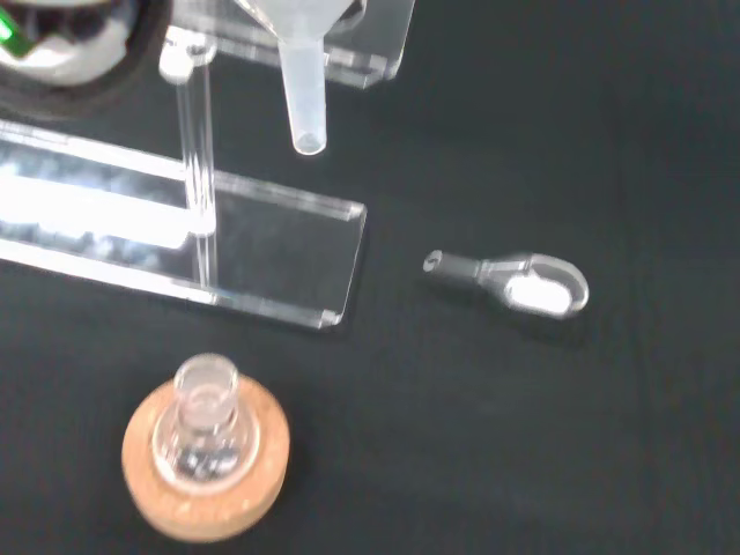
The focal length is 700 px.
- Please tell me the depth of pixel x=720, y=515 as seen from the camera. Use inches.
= 16
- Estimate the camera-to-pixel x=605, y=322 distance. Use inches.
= 18
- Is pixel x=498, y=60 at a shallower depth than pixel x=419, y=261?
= No
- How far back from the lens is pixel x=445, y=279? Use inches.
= 18
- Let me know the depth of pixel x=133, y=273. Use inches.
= 17
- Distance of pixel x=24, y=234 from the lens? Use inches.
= 17
